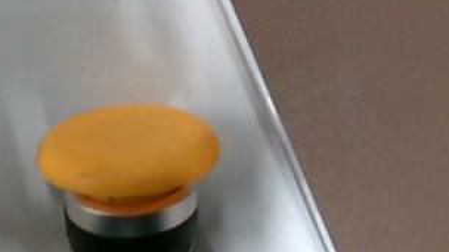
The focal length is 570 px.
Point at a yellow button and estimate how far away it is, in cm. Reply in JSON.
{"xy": [124, 154], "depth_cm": 11.9}
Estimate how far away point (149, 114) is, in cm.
13.6
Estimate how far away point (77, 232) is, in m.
0.122
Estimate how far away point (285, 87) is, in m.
0.369
